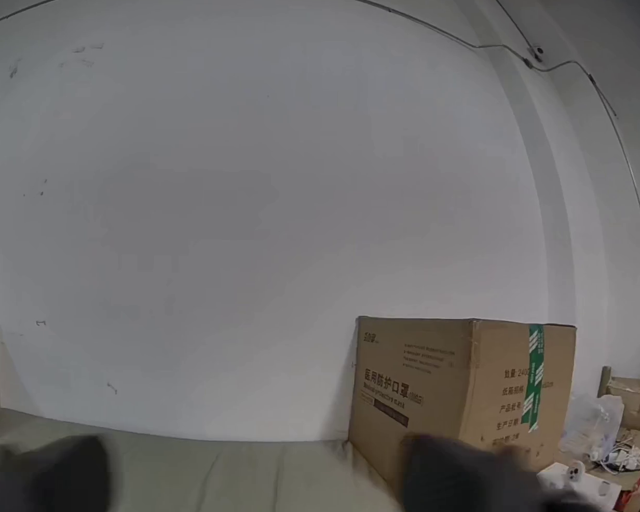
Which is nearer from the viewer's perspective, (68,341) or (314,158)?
(68,341)

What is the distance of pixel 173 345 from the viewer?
36.22 inches

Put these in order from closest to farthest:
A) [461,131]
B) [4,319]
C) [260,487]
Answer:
1. [260,487]
2. [4,319]
3. [461,131]

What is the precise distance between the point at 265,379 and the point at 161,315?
1.488 ft

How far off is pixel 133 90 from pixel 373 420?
170.4cm

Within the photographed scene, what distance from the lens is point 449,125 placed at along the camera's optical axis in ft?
4.966

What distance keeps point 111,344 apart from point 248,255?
2.033 ft

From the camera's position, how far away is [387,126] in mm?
1382

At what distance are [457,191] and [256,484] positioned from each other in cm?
151.4

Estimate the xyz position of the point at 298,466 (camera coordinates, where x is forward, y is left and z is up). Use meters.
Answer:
(0.759, 0.039, -0.649)

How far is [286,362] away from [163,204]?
76.4cm

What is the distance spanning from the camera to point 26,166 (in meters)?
0.841

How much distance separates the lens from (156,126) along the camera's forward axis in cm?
106.0

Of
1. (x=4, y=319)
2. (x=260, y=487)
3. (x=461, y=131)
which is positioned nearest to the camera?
(x=260, y=487)

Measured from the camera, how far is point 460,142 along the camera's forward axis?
4.957ft

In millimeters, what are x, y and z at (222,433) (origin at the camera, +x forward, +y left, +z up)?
(903, 337, -650)

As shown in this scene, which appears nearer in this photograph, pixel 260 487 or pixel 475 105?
pixel 260 487

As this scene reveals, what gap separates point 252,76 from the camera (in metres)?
1.241

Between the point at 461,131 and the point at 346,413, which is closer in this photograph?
the point at 346,413

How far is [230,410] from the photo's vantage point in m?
0.932

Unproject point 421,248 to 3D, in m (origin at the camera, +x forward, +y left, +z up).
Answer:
(1.296, -0.455, 0.044)

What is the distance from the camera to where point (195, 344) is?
94.7 centimetres

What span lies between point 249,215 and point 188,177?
0.289 metres
